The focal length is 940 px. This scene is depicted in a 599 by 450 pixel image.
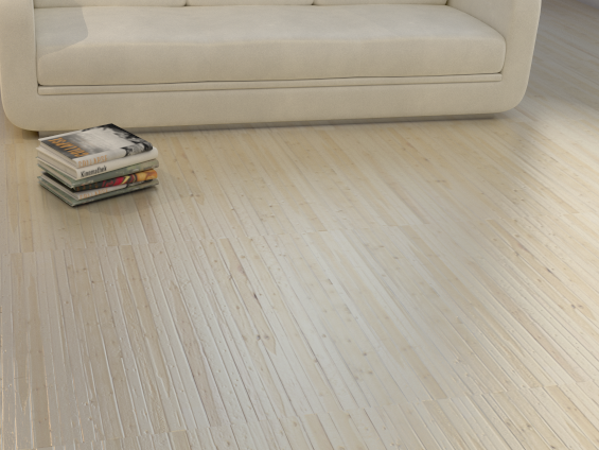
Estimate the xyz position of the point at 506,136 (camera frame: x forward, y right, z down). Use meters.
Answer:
(3.89, 0.85, -0.36)

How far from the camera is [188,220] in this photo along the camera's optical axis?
2965mm

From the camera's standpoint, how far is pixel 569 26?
19.1 ft

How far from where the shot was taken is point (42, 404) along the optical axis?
206cm

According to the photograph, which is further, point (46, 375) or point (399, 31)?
point (399, 31)

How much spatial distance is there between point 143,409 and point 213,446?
199 mm

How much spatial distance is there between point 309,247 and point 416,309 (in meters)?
0.44

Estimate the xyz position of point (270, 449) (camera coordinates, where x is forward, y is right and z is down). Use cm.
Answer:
(198, -6, 47)

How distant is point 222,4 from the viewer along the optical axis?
13.3 feet

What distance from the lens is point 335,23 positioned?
152 inches

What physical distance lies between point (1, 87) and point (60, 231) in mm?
854

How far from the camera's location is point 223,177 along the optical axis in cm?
330

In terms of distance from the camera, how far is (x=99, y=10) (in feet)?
12.5

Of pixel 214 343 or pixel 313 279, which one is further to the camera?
pixel 313 279

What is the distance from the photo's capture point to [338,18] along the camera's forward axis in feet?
13.0

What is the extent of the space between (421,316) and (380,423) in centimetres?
50

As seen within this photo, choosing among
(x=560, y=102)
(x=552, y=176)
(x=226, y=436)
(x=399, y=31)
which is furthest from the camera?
(x=560, y=102)

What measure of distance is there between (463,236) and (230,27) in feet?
4.41

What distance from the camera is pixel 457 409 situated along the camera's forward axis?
7.07ft

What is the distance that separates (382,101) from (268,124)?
1.57ft

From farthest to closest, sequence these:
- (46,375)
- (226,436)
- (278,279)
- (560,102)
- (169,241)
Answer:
(560,102), (169,241), (278,279), (46,375), (226,436)

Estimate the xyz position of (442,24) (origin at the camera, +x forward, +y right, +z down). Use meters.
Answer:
(3.95, 0.60, -0.83)

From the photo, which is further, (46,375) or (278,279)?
(278,279)
